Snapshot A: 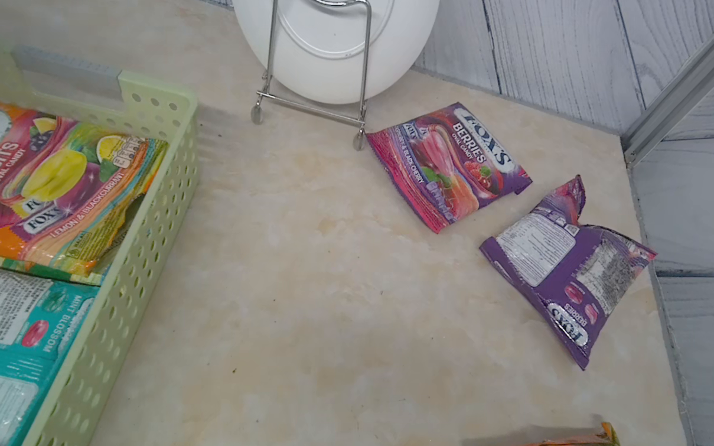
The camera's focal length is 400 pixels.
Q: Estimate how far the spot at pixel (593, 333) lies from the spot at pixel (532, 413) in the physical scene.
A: 94 millimetres.
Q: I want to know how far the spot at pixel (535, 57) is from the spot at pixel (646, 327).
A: 343 millimetres.
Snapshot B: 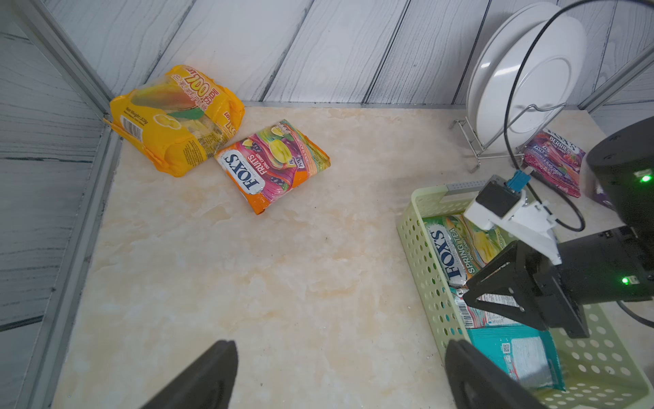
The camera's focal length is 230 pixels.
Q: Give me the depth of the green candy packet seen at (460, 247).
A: 363 millimetres.
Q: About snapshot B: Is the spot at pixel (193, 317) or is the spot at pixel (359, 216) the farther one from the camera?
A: The spot at pixel (359, 216).
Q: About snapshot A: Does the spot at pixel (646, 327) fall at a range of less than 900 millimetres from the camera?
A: Yes.
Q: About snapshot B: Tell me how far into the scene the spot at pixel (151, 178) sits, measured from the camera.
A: 364 millimetres.
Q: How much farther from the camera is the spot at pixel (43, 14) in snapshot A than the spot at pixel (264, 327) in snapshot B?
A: 173 millimetres.
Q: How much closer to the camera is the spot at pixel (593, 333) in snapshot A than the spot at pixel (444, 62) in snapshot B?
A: 129 millimetres.
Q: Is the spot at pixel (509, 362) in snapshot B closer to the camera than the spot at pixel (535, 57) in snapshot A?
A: Yes.
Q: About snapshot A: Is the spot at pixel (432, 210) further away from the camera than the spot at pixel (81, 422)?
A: Yes.
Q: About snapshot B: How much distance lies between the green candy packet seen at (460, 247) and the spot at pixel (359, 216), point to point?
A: 165 millimetres.
